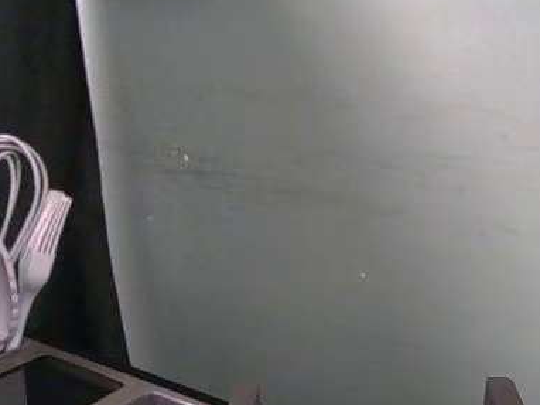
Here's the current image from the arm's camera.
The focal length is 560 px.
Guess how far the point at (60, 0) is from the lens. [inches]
about 35.4 in

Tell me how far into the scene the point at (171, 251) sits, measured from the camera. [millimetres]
about 980 mm

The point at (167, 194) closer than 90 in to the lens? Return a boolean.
true

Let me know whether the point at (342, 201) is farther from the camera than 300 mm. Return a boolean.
true

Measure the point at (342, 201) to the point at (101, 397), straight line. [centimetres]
about 52.8 cm

